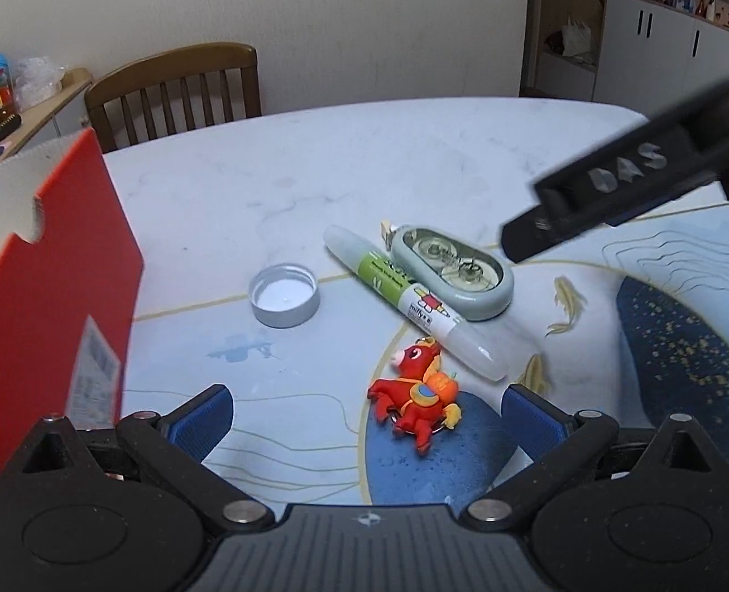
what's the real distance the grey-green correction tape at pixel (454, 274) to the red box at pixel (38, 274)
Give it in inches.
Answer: 8.3
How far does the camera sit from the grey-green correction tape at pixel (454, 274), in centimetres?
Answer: 23.3
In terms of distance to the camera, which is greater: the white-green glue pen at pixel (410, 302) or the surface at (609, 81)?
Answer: surface at (609, 81)
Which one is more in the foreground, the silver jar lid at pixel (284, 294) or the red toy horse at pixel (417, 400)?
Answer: red toy horse
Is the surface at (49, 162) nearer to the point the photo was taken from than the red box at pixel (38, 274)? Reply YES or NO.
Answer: NO
